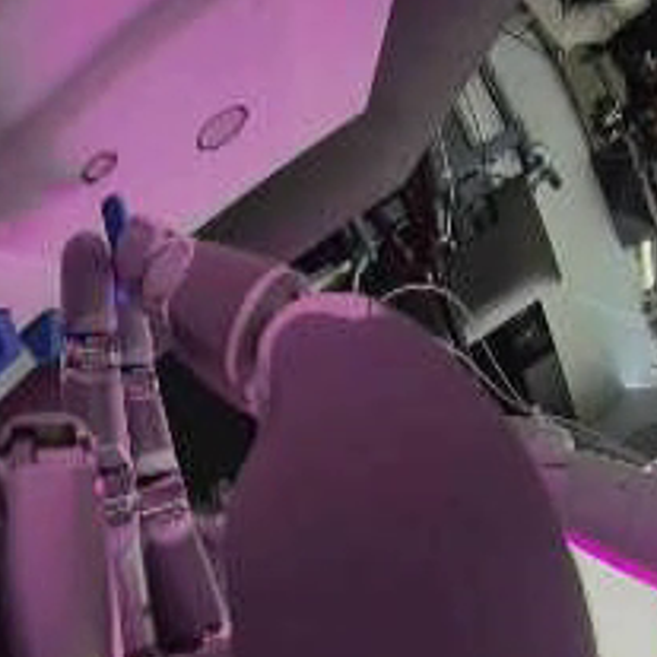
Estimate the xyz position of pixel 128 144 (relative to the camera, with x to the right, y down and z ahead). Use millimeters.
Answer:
(-62, -49, 123)

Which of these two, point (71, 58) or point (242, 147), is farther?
point (242, 147)

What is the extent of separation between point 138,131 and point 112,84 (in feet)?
0.09

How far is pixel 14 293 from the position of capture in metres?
0.14

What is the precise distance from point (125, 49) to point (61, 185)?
0.150 feet

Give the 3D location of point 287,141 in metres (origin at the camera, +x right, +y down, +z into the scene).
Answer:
(-0.019, -0.079, 0.219)

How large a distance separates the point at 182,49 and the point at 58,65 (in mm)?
36

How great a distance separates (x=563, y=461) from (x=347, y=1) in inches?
18.03

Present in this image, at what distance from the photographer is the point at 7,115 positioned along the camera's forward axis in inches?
3.04

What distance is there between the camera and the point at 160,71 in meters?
0.10

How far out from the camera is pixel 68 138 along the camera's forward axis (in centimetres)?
9.9

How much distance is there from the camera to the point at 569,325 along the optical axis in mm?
2741

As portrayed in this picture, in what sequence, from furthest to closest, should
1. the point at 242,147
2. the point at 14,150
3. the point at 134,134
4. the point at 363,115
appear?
the point at 363,115 → the point at 242,147 → the point at 134,134 → the point at 14,150

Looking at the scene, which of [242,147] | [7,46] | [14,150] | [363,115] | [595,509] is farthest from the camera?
[595,509]

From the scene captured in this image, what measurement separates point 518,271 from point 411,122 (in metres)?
1.25

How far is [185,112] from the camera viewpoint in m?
0.13

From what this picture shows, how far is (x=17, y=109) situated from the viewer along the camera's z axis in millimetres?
78

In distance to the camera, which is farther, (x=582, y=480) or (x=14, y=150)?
(x=582, y=480)

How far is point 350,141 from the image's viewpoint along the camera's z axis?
29.8 cm

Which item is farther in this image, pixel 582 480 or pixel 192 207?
pixel 582 480

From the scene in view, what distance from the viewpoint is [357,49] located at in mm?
178

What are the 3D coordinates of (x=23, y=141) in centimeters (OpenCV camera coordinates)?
(-7.5, -4.1, 8.7)

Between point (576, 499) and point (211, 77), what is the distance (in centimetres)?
48.4
